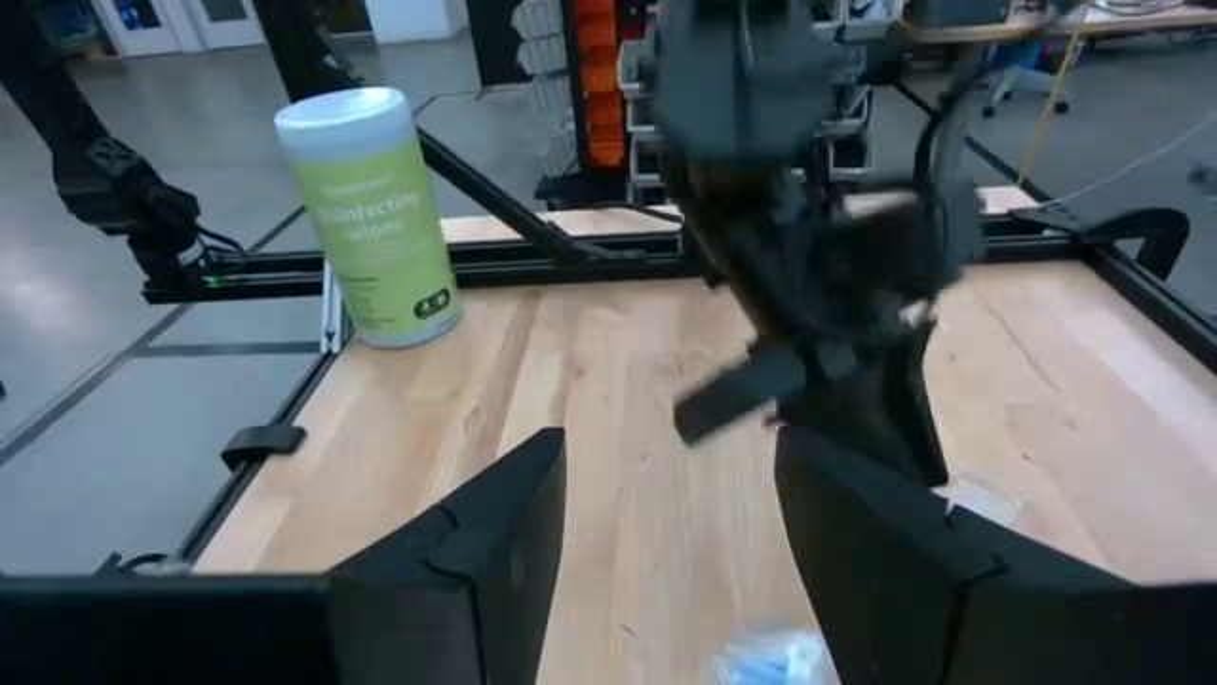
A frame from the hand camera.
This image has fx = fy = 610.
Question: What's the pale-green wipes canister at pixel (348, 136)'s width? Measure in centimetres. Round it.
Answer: Approximately 10 centimetres

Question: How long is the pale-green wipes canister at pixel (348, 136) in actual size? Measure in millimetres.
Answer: Approximately 221 millimetres

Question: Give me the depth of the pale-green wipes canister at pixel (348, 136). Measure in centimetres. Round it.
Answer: Approximately 46 centimetres

